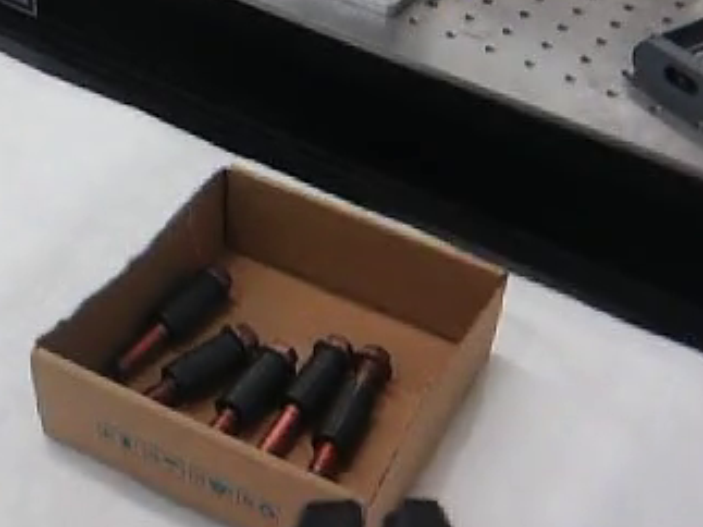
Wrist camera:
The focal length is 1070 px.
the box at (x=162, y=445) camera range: 41.1 cm.
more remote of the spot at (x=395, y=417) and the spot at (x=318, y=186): The spot at (x=318, y=186).
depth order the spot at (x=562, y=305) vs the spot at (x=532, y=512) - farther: The spot at (x=562, y=305).
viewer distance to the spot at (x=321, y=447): 43.8 cm.
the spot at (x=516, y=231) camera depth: 58.5 cm.
